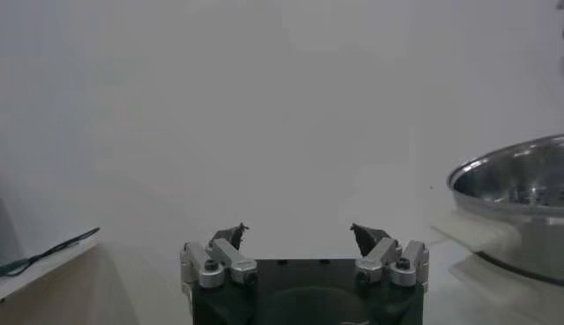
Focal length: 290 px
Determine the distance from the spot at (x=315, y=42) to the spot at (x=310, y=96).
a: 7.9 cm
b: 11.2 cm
b

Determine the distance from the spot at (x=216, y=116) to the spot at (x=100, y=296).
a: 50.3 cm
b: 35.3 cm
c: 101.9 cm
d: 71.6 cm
a

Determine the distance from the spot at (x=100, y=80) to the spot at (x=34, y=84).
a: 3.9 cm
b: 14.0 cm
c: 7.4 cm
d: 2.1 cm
b

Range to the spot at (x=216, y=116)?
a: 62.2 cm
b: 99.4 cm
a

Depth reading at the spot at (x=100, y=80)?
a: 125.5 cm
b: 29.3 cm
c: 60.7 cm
c

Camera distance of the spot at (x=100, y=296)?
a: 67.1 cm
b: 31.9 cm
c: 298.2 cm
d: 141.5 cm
a

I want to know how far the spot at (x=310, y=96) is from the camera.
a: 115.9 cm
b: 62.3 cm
b

